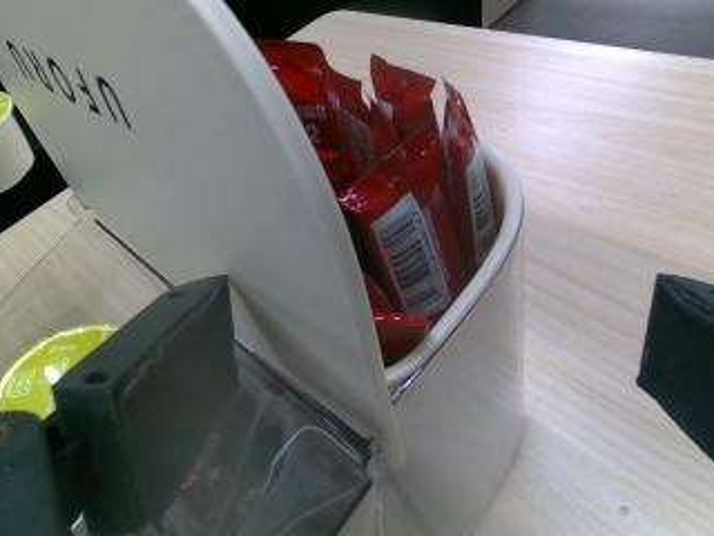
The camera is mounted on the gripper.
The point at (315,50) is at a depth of 14.6 cm.
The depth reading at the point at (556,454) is 19.8 cm.
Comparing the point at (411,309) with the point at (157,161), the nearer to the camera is the point at (157,161).
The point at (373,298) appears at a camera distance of 10.8 cm.
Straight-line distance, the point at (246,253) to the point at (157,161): 2.4 cm.
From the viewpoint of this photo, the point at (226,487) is 12.5 cm away.
